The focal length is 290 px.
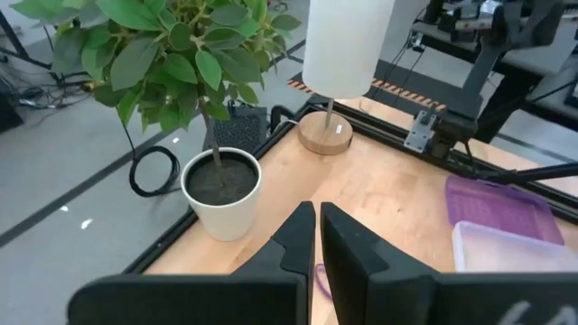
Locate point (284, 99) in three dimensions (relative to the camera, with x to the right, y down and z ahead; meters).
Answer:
(-0.061, -0.539, 2.409)

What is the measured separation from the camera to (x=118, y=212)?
1589 millimetres

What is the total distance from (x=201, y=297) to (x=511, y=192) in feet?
2.710

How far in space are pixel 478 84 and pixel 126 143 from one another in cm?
201.4

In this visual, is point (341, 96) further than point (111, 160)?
No

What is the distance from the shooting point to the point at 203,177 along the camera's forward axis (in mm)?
503

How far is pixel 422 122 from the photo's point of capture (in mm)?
830

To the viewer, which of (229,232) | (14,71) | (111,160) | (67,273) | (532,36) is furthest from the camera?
(14,71)

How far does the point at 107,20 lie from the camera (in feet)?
0.800

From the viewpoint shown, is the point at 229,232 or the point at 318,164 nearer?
the point at 229,232

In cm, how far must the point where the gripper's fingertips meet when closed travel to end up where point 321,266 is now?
45.5

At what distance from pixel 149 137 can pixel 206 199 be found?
1.734 meters

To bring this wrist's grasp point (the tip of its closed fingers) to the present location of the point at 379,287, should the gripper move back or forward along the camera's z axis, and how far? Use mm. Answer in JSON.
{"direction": "back", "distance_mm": 56}

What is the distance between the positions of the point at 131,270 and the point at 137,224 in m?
1.206

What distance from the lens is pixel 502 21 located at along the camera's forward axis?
0.396 metres

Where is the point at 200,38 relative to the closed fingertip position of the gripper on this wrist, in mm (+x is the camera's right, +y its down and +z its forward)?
(-90, -131, 146)

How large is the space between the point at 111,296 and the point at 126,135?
2.216 metres

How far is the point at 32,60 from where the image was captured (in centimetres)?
229.9

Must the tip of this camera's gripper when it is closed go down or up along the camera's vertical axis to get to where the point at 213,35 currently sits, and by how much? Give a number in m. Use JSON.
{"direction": "up", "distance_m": 0.133}

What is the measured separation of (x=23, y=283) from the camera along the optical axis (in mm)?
1304

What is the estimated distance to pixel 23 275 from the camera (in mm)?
1329

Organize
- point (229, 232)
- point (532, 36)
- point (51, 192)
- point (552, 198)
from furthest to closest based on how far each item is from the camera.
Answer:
point (51, 192)
point (552, 198)
point (229, 232)
point (532, 36)

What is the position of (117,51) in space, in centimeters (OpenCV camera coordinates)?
(-15.3, -10.0, 25.5)

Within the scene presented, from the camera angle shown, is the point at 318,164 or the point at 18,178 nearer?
the point at 318,164

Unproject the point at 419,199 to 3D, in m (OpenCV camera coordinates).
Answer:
(0.291, 0.077, 0.663)

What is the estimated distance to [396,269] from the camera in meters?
0.060

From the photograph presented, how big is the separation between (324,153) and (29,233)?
64.70 inches
